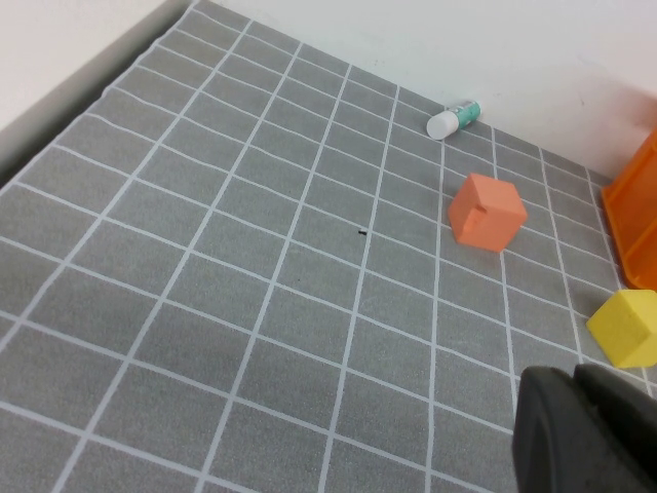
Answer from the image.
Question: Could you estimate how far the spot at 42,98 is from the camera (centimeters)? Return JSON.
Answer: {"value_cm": 37.8}

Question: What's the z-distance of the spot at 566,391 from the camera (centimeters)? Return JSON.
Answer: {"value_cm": 9.8}

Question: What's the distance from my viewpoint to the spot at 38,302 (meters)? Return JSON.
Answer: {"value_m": 0.280}

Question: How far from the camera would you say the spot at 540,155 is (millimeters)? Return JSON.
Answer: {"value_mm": 578}

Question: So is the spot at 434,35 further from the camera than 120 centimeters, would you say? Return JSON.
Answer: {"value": false}

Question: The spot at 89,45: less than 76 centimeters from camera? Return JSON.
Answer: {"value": true}

